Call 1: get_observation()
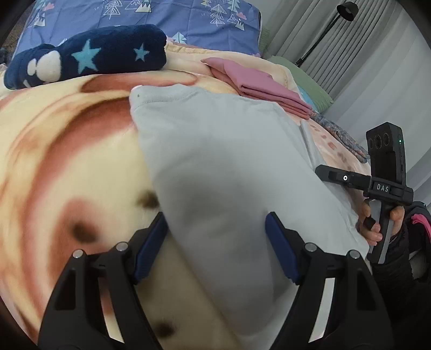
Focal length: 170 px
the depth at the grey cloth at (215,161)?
about 0.130 metres

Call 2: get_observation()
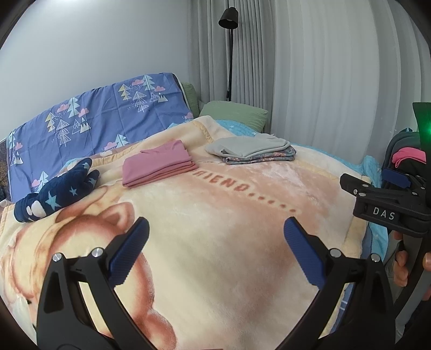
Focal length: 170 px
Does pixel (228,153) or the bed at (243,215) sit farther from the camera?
pixel (228,153)

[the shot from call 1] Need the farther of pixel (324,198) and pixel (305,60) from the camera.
pixel (305,60)

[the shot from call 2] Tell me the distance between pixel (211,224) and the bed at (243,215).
about 0.058 metres

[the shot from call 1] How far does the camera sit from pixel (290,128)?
about 0.206 metres

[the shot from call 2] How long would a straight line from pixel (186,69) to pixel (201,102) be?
about 0.416 metres

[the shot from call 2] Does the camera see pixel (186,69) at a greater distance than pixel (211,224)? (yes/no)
yes

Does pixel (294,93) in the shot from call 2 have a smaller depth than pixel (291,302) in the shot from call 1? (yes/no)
no

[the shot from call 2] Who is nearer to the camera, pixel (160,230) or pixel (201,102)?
pixel (160,230)

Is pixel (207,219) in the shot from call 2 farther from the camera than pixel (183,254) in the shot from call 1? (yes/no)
yes

